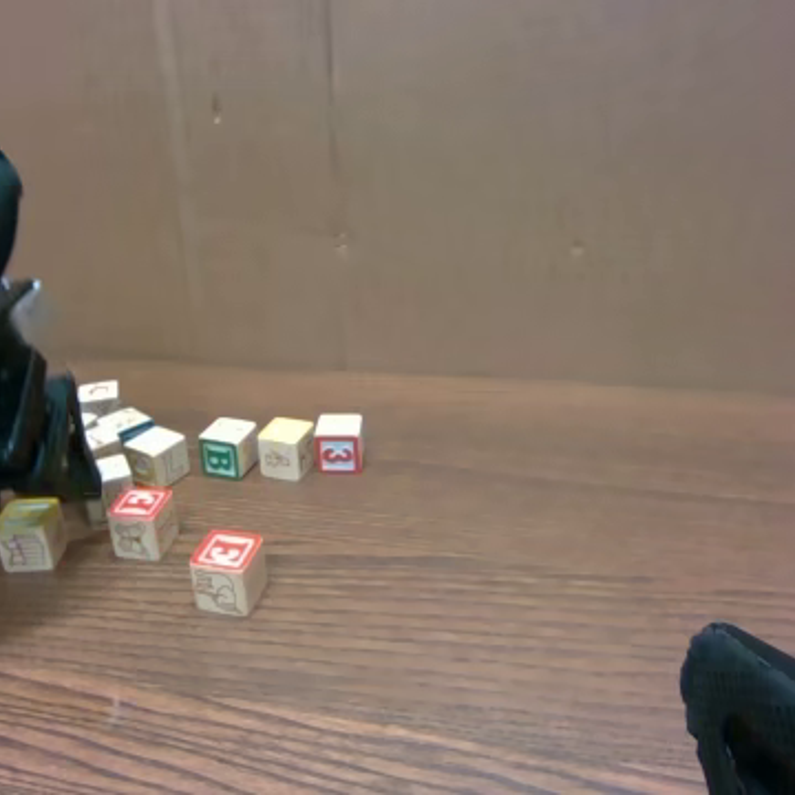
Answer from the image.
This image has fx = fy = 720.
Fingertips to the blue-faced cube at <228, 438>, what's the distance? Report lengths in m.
0.398 meters
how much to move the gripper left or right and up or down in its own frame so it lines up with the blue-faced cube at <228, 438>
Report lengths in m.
left by 0.080 meters, then down by 0.157 meters
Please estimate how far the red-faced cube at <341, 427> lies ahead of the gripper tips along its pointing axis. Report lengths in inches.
14.3 inches
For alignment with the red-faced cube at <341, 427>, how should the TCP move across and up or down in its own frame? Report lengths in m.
left by 0.004 meters, then down by 0.152 meters
